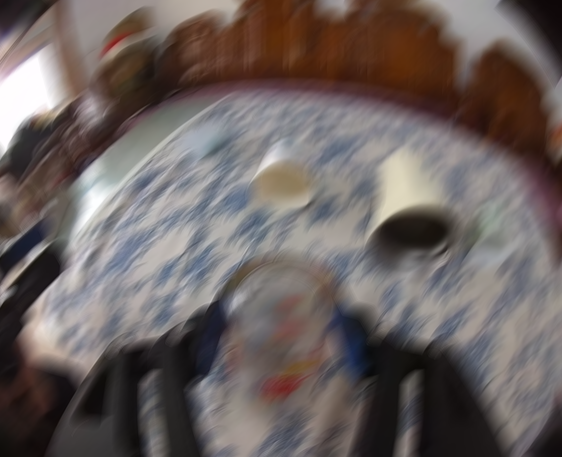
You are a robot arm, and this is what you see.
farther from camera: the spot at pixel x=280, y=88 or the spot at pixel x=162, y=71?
Between the spot at pixel x=280, y=88 and the spot at pixel x=162, y=71, the more distant from the lens is the spot at pixel x=162, y=71.
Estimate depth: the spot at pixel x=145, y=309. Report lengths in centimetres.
Judging by eye, the spot at pixel x=145, y=309 is 20.5 cm from the camera.
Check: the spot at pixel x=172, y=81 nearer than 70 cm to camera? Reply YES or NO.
NO
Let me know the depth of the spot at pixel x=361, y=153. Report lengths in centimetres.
From the lens, the spot at pixel x=361, y=153 is about 34.0 cm away.
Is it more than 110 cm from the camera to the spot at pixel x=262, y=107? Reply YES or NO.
NO
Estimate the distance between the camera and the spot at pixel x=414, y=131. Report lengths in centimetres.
Measured from the camera, the spot at pixel x=414, y=131 is 39.3 cm away.
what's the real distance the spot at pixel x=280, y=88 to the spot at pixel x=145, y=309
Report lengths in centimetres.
Taking depth into account, the spot at pixel x=280, y=88 and the spot at pixel x=145, y=309 are 119.2 cm apart.
